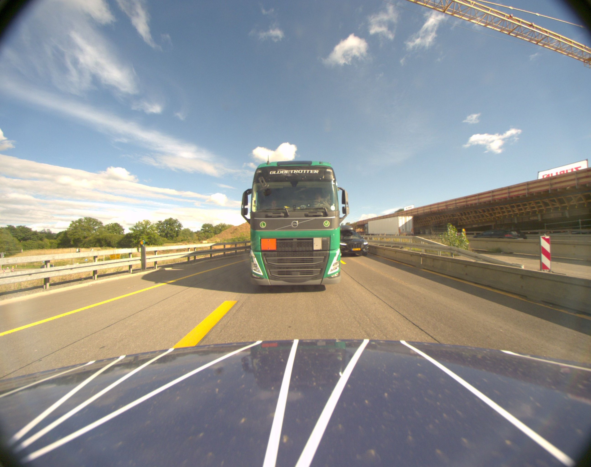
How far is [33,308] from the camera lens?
5.42 meters

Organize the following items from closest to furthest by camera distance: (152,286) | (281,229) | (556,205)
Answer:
(281,229) → (152,286) → (556,205)

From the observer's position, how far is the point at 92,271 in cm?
778

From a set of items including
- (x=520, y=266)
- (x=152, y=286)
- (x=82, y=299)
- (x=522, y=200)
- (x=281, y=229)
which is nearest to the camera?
(x=281, y=229)

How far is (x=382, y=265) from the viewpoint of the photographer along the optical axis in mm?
10270

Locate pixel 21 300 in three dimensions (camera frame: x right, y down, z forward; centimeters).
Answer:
(-786, 186, 594)

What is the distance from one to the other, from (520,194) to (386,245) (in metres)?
16.7

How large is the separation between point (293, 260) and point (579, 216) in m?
31.9

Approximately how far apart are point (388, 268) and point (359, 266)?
129cm

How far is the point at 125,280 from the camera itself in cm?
840

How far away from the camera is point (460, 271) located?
6261mm

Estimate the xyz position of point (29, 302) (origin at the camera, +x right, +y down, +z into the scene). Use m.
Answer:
(-7.35, 1.84, 5.71)

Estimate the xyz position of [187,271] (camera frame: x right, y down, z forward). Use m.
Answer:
(-5.44, 1.79, 10.32)

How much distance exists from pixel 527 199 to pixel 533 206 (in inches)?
130

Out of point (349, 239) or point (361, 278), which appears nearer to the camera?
point (361, 278)

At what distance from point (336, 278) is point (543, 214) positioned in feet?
97.3

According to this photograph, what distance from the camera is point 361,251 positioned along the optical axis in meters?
13.1

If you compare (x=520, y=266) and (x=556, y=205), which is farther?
(x=556, y=205)

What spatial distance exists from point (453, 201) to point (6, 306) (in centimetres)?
4032

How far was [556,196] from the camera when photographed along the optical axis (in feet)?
65.2

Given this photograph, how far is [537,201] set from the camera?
21.9m

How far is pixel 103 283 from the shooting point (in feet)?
26.6

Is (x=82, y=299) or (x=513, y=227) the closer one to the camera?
(x=82, y=299)
